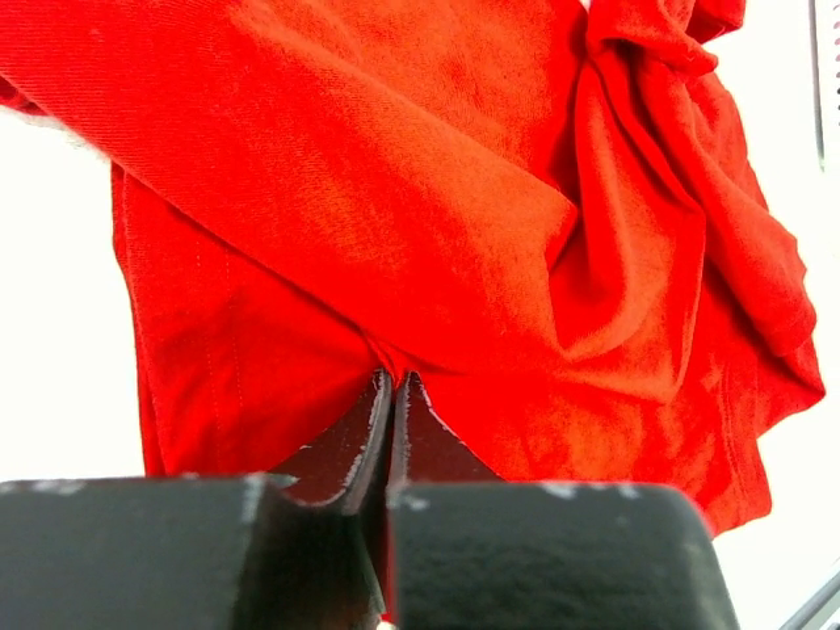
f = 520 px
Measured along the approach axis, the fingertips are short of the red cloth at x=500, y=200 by 4.2 centimeters.
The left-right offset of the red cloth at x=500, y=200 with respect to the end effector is 2.9 centimeters right.
